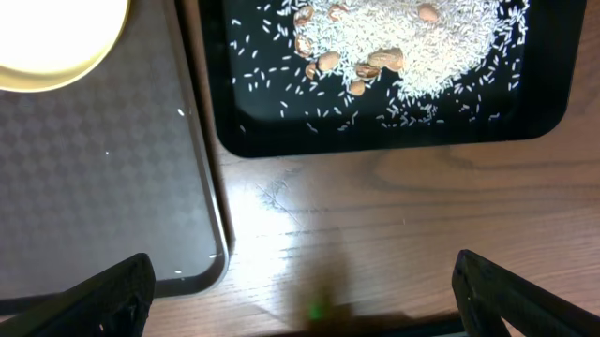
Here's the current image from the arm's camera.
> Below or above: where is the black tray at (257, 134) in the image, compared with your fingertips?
The black tray at (257, 134) appears above the fingertips in the image.
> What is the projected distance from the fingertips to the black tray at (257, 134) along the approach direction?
Something like 18.9 cm.
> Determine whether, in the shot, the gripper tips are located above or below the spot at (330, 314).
In the shot, the gripper tips are above the spot at (330, 314).
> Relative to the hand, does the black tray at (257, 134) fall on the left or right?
From what I can see, left.
